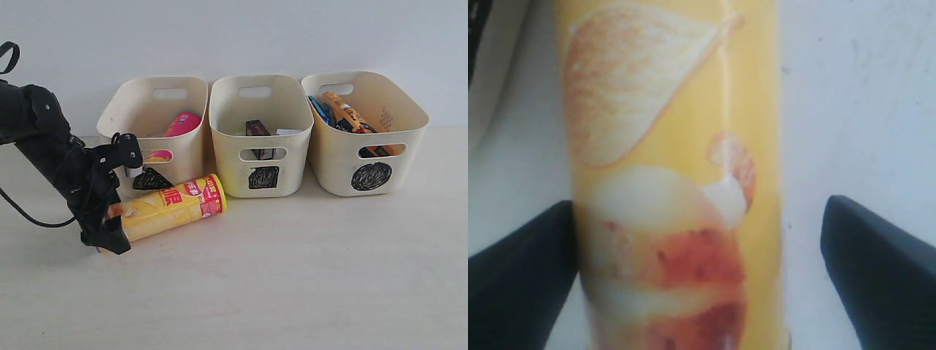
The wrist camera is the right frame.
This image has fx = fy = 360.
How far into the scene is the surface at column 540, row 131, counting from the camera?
Roughly 16 centimeters.
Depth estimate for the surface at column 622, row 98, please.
Roughly 9 centimeters.
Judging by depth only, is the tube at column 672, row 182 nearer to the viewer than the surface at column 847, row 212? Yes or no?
Yes.
